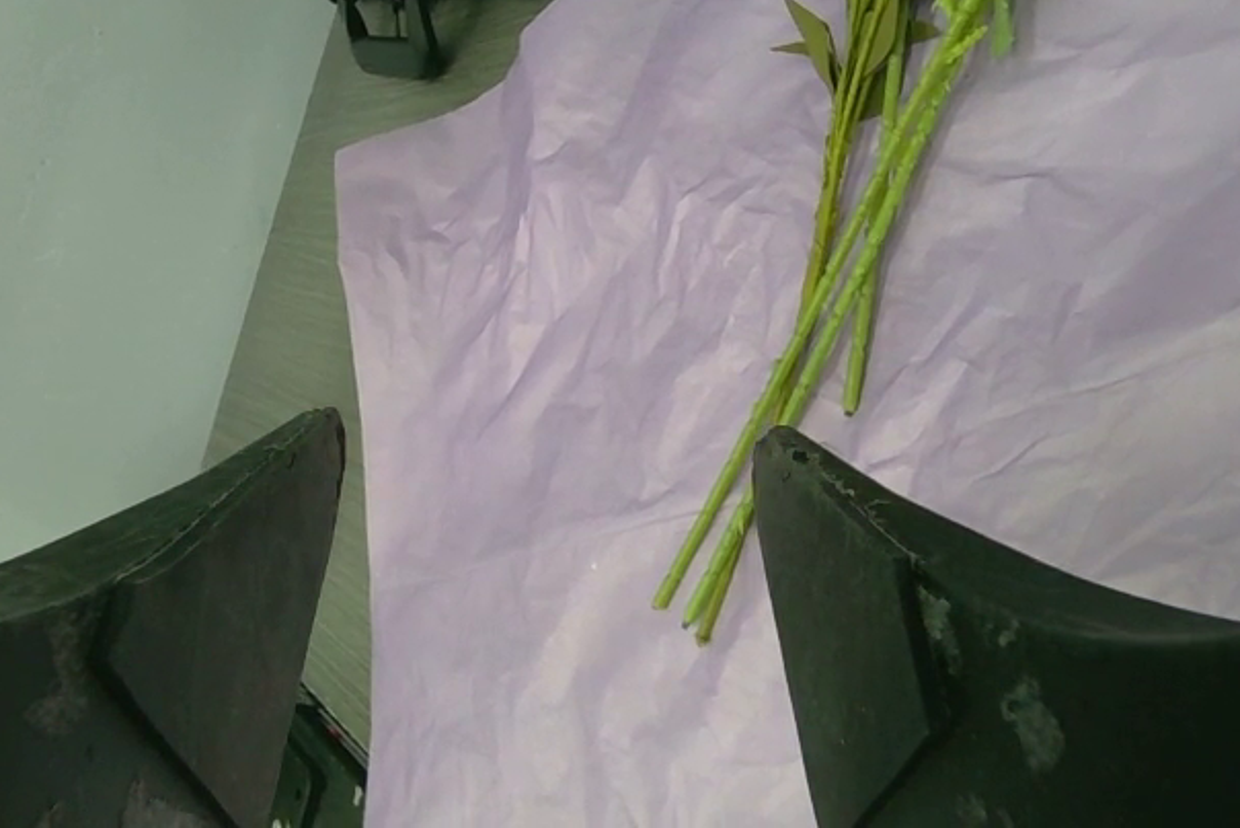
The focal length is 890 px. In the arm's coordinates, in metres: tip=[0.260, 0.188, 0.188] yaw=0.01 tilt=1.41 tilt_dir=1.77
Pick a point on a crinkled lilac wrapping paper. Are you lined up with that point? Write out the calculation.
Crinkled lilac wrapping paper: pixel (1146, 397)
Where the gripper would land if it went straight down: (999, 567)
Error right in the image: about 0.049 m
Error up in the image: about 0.036 m
Image right, in the arm's axes = (cos(yaw), sin(yaw)) = (cos(0.01), sin(0.01)) = (1.000, 0.010)
Image up, in the arm's axes = (-sin(yaw), cos(yaw)) = (-0.010, 1.000)
Move = error right * image right + error up * image up = 0.049 * (1.000, 0.010) + 0.036 * (-0.010, 1.000) = (0.049, 0.036) m
New position = tip + move = (0.260, 0.188) + (0.049, 0.036) = (0.309, 0.224) m
Length of the move = sqrt(0.049^2 + 0.036^2) = 0.061 m
Lined up (within 0.02 m)? 0.061 >= 0.02, so no
